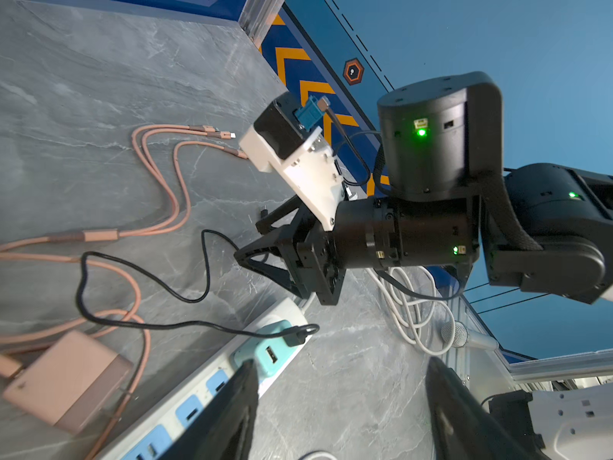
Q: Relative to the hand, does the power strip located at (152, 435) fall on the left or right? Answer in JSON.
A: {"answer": "left"}
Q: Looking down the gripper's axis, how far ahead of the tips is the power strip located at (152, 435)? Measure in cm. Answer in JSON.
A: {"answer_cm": 3.3}
